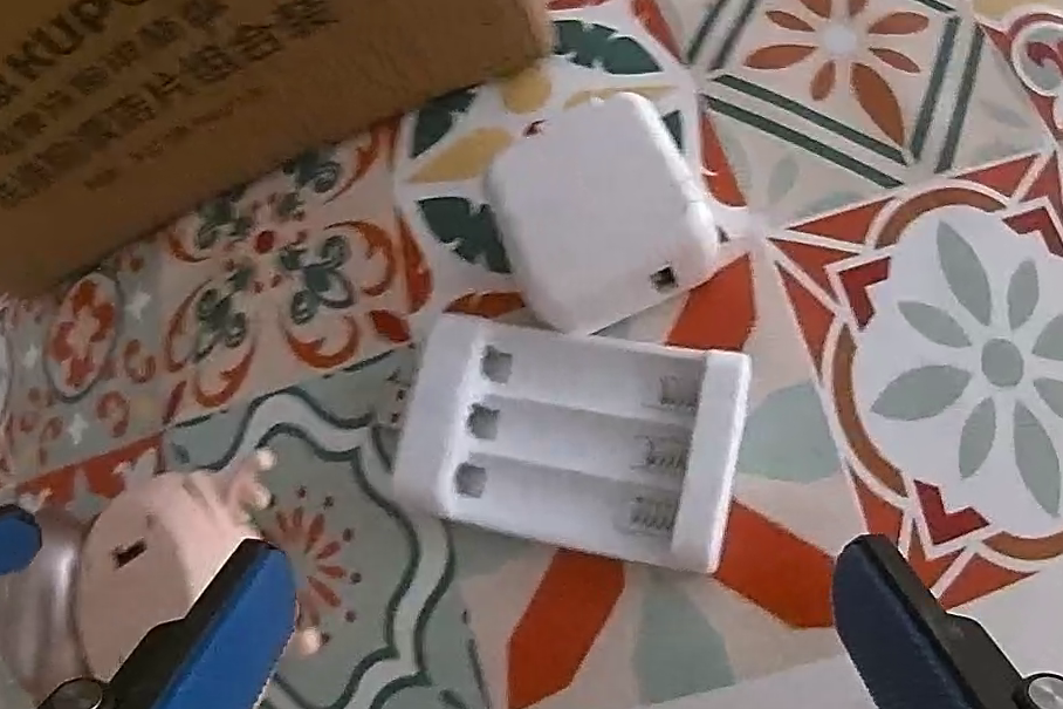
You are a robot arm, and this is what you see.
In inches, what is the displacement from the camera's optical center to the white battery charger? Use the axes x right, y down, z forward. 0.2, 0.9, 6.2
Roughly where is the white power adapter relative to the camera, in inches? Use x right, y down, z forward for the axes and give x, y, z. 0.4, -1.1, 5.9
